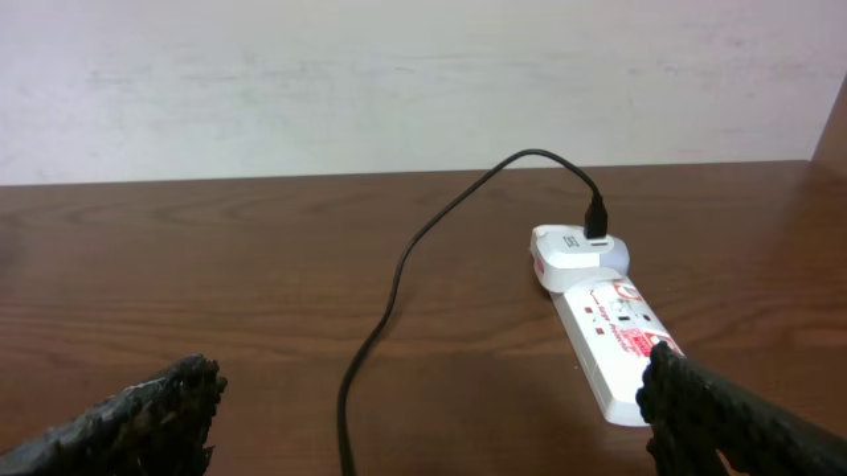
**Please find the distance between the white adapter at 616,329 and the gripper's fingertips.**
25.2 cm

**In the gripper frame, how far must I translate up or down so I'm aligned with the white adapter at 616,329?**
11.5 cm down

